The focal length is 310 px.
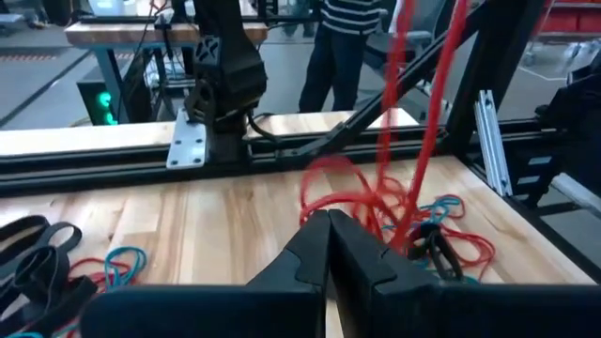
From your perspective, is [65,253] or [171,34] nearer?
[65,253]

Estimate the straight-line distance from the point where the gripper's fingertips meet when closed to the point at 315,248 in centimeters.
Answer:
3.6

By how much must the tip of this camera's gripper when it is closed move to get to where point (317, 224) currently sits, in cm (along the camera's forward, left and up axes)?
(-2.0, 0.6, 0.4)

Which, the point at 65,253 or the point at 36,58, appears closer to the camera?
the point at 65,253

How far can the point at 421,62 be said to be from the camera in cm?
39.1

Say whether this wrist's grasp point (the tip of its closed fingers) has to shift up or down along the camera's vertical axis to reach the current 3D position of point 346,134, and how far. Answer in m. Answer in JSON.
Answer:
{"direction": "up", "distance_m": 0.072}

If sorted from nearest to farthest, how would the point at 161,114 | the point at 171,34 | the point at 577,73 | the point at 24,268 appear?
the point at 24,268
the point at 577,73
the point at 171,34
the point at 161,114

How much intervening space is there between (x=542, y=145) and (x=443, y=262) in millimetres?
361

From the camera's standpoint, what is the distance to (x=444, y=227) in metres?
0.357

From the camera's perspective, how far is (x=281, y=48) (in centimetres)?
369.7

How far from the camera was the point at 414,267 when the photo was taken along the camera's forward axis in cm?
6.5

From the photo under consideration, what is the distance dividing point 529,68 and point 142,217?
4244mm

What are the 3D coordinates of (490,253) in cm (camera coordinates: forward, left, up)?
(33.1, -20.7, -9.0)

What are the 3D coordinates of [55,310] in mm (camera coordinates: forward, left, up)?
(234, 192, -108)

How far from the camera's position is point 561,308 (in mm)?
36

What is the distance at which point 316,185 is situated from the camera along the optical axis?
0.422m

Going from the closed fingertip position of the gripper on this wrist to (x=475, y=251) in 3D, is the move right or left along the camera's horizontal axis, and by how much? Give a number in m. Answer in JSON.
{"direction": "right", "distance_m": 0.182}

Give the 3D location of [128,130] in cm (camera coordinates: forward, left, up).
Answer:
(51.7, 29.8, 7.2)

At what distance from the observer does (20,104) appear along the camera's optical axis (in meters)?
2.524

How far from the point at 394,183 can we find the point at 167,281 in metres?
0.308

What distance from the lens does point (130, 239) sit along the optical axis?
1.095 ft

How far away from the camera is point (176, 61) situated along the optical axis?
243.0 cm

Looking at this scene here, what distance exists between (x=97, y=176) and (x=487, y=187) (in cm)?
53.4

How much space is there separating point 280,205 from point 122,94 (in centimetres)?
131.6

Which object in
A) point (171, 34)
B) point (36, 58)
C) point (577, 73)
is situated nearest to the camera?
point (577, 73)

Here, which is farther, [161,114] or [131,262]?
[161,114]

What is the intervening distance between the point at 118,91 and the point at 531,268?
1.532 m
